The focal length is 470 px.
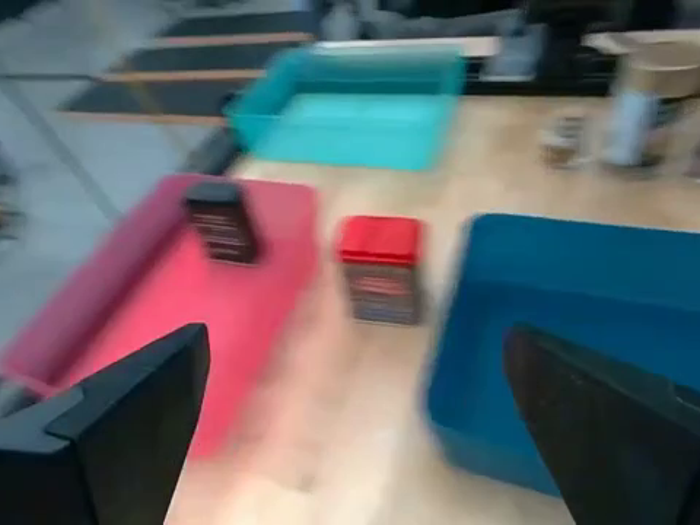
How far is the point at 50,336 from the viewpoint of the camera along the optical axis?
0.382 metres

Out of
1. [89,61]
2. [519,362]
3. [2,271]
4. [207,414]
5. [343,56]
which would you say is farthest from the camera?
[89,61]

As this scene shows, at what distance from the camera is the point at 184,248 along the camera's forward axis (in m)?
0.499

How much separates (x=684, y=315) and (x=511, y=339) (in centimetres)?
34.2

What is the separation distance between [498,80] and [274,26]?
10.541 ft

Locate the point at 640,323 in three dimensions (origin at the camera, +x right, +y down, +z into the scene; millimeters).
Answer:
(217, 46, 373)

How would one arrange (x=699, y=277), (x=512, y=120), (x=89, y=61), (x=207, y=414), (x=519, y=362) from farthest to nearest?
(x=89, y=61)
(x=512, y=120)
(x=699, y=277)
(x=207, y=414)
(x=519, y=362)

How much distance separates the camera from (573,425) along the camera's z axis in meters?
0.085

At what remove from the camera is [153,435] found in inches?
3.13

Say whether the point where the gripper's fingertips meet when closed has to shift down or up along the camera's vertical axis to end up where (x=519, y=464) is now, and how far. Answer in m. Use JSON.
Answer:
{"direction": "down", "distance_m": 0.091}

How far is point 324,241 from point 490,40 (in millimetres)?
458

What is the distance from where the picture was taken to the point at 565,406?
0.087m

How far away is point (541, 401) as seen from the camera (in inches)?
3.69

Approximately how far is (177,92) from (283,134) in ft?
8.806

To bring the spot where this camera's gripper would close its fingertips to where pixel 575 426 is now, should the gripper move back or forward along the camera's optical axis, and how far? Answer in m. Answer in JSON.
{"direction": "back", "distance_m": 0.025}

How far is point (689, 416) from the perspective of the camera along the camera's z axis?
6.8 cm

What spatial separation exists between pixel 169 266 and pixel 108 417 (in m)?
0.447

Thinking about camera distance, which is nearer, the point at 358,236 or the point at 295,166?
the point at 358,236

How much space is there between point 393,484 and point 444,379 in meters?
0.084

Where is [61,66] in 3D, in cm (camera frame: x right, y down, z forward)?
(-232.3, -158.5, 360.2)

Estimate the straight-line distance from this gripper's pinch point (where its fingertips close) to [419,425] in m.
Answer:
0.250

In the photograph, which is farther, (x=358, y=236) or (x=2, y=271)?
(x=2, y=271)

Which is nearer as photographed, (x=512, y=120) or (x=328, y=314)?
(x=328, y=314)

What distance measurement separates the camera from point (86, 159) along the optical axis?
2.488m

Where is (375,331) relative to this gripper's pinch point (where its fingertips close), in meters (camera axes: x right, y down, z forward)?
(0.020, 0.038, 0.289)

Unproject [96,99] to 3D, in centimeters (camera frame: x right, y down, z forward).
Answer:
(-170.5, -109.7, 303.4)

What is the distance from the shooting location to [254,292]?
0.446 metres
